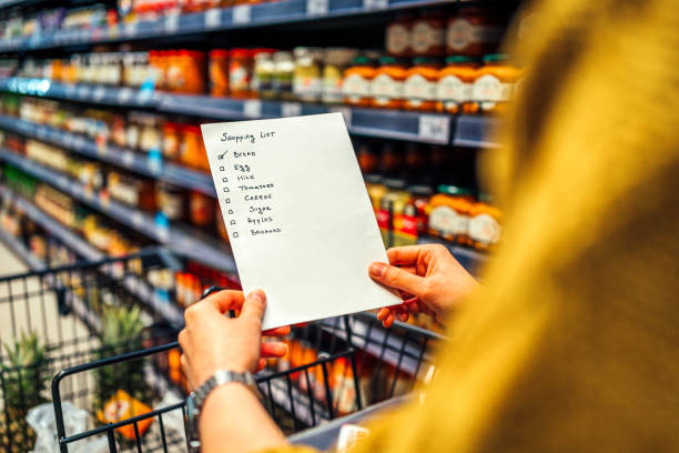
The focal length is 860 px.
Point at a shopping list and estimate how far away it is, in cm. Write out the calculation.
Position in the image: (296, 215)
Endpoints: (254, 122), (343, 313)
Size in pixels = √((343 - 254)² + (313 - 122)²) = 211 px
Physical size ≈ 23.3 cm
Depth = focal length · physical size / size in pixels = 860 · 23.3 / 211 = 95.0 cm
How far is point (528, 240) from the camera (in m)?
0.614
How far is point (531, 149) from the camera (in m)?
0.631
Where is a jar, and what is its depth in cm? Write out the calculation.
Position in the image: (493, 84)
Endpoints: (483, 111), (504, 54)
Size in pixels = √((504 - 483)² + (111 - 54)²) = 61 px
Physical size ≈ 11.2 cm
Depth = focal length · physical size / size in pixels = 860 · 11.2 / 61 = 157.9 cm
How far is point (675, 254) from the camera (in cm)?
59.2
